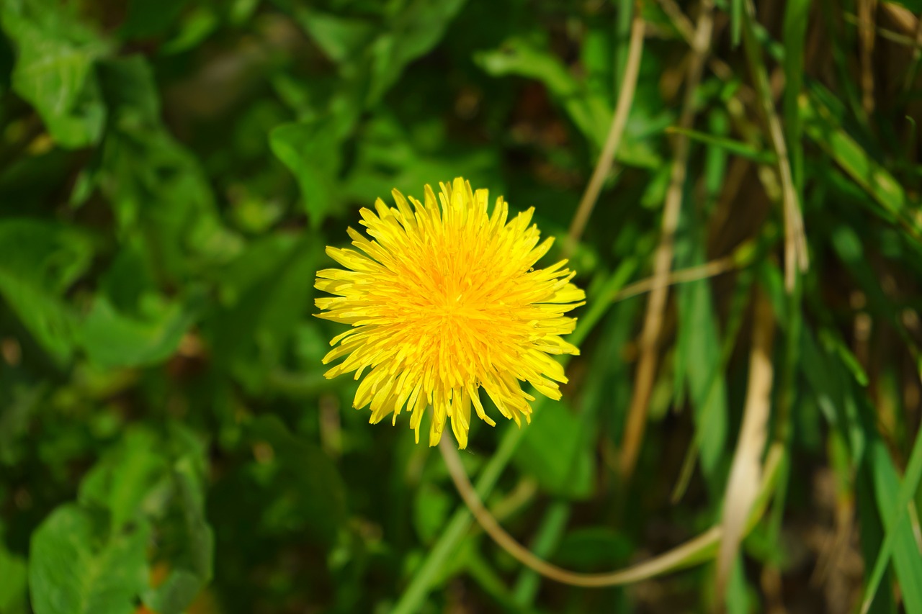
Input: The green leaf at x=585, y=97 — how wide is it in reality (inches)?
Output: 0.8 inches
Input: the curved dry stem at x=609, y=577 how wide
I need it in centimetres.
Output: 0.2 centimetres
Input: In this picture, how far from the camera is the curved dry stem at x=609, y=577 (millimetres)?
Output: 175 millimetres
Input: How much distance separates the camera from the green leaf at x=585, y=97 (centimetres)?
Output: 18.7 centimetres
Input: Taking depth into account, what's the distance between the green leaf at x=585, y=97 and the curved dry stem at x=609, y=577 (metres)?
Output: 0.092 metres
